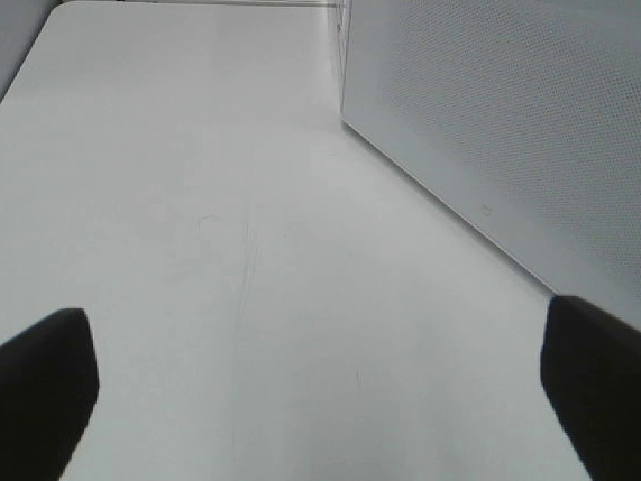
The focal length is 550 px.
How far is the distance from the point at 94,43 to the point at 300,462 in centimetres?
51.6

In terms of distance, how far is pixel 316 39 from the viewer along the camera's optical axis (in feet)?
2.100

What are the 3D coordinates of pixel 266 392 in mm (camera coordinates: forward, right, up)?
(373, -35, -100)

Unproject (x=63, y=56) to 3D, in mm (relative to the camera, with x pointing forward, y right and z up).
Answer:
(606, -283, 203)

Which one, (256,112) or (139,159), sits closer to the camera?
(139,159)

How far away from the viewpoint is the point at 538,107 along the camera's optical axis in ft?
1.152

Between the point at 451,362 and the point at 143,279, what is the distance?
23.5cm

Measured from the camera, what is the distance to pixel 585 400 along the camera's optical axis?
0.354 feet

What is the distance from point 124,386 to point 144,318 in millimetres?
50

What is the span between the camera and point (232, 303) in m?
0.416

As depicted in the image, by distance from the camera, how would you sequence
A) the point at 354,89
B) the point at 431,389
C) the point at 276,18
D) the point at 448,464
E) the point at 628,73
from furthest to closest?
1. the point at 276,18
2. the point at 354,89
3. the point at 431,389
4. the point at 448,464
5. the point at 628,73

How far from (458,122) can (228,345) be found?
0.236m

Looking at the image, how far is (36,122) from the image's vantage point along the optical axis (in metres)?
0.537

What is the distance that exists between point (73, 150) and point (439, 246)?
342mm

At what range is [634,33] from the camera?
0.282 m

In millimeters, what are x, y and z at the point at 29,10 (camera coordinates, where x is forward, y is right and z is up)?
(619, -327, 260)

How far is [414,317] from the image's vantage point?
16.17 inches

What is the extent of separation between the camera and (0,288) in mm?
419

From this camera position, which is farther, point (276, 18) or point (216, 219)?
point (276, 18)

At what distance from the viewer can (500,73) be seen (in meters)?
0.363

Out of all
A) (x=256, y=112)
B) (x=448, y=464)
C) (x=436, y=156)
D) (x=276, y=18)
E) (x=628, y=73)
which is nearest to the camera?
(x=628, y=73)

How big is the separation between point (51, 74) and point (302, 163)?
11.71 inches
